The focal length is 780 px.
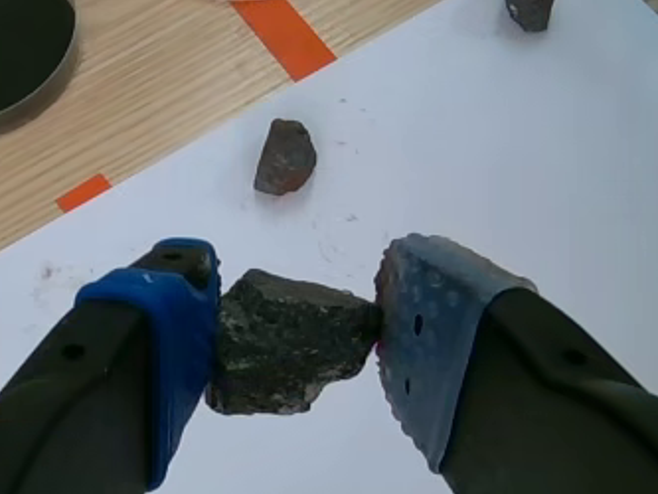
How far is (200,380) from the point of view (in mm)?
134

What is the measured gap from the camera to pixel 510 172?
292 millimetres

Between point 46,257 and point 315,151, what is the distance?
4.02 inches

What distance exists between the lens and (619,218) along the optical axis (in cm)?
28.7

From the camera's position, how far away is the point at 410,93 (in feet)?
0.994

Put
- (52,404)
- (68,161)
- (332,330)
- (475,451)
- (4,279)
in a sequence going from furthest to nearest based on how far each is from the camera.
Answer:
1. (68,161)
2. (4,279)
3. (332,330)
4. (475,451)
5. (52,404)

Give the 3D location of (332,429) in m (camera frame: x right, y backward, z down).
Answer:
(0.001, -0.247, 0.058)

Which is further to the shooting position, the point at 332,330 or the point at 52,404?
the point at 332,330

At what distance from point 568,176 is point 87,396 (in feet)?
0.772

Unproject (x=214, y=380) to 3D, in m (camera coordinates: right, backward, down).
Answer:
(-0.021, -0.139, 0.024)

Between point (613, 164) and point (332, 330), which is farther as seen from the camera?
point (613, 164)

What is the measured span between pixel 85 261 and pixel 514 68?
178 millimetres

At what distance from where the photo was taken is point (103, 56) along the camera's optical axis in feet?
0.990

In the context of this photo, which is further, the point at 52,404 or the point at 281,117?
the point at 281,117

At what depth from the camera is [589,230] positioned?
284 millimetres

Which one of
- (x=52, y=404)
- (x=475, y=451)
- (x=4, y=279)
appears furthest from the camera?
(x=4, y=279)

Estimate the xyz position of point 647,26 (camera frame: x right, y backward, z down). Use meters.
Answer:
(0.123, -0.323, -0.086)

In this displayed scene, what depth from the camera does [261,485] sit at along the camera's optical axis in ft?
0.781

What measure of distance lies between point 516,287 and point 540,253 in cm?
16.5

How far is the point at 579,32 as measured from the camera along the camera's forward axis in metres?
0.320

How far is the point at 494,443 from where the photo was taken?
0.115 metres

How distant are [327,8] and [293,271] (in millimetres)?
116

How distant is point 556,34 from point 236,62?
12.6 cm
